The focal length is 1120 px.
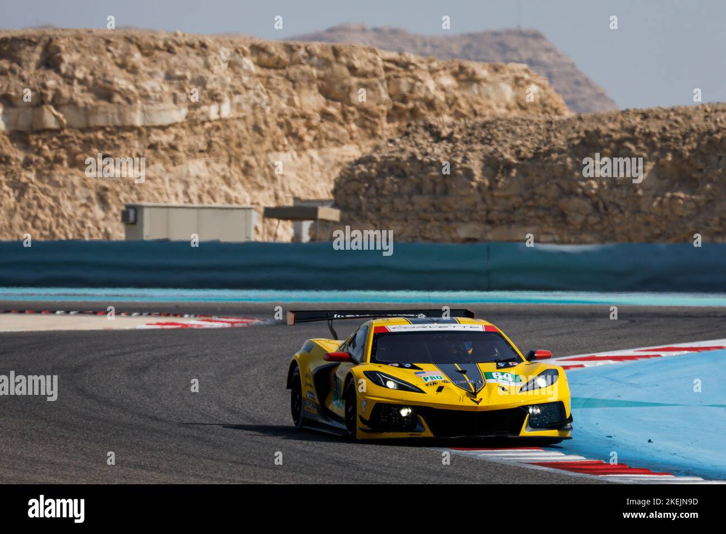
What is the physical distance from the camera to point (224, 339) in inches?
749

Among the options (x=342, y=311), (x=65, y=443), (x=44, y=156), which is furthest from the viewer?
(x=44, y=156)

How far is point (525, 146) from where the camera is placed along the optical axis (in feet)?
190

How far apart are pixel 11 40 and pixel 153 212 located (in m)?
32.4

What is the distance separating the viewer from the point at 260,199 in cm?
7219

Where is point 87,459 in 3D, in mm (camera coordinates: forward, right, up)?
(8391, -2060, -1438)

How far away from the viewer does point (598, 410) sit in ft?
38.1

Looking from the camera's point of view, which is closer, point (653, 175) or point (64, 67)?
point (653, 175)

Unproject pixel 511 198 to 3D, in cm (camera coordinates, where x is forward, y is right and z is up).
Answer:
(5628, 743, 346)

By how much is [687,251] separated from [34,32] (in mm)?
57194

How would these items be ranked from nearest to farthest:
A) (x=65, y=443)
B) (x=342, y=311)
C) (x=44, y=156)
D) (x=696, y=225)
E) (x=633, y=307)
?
(x=65, y=443)
(x=342, y=311)
(x=633, y=307)
(x=696, y=225)
(x=44, y=156)

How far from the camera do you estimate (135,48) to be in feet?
241

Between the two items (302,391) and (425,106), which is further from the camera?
(425,106)

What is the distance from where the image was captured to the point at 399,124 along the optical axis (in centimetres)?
7800

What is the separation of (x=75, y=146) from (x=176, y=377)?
189 ft

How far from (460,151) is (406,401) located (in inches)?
1998

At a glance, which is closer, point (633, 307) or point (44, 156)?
point (633, 307)

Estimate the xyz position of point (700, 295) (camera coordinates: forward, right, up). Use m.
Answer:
(27.42, 8.25, -0.69)

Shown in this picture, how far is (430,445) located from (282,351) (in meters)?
8.09

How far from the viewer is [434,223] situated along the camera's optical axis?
56906 millimetres

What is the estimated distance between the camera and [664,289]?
91.8ft

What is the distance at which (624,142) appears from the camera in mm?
56125
